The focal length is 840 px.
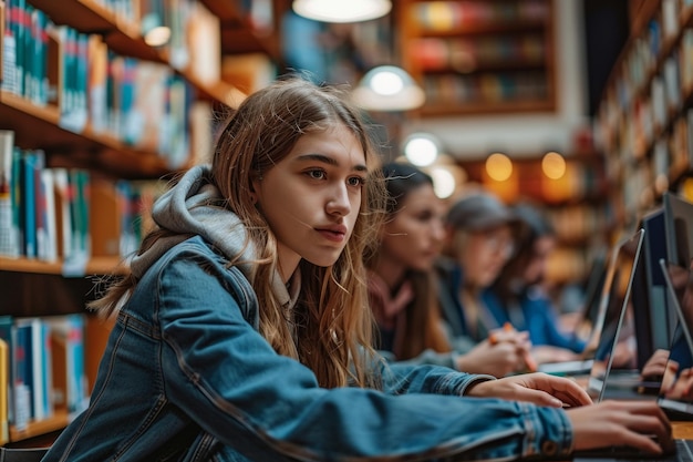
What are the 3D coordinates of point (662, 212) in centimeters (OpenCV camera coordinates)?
(58, -3, 154)

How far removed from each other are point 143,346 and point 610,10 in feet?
29.0

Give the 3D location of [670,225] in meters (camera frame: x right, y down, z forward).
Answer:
(0.57, -0.01, 1.47)

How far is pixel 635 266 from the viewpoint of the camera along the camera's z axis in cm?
141

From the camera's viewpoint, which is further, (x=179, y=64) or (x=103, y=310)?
(x=179, y=64)

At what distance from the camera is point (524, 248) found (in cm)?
433

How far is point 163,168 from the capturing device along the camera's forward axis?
3.03 meters

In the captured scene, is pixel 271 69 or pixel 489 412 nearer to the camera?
pixel 489 412

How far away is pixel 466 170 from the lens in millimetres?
8977

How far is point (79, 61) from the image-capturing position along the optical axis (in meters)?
2.25

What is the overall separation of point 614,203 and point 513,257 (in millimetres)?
3663

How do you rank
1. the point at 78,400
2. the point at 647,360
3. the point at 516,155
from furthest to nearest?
the point at 516,155 > the point at 78,400 > the point at 647,360

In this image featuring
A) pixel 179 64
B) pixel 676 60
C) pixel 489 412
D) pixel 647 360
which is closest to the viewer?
pixel 489 412

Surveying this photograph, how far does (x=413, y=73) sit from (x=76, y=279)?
22.3 ft

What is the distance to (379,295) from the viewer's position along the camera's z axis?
2.79 m

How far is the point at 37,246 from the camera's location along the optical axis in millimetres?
2051

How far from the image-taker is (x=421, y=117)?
927 centimetres

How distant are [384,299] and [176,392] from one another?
183 centimetres

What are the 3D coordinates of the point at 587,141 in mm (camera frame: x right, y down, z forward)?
(2447, -911, 8570)

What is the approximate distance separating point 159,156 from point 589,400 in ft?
6.42

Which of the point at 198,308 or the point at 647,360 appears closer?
the point at 198,308

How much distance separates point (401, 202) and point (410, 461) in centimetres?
201

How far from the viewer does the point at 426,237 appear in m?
2.81
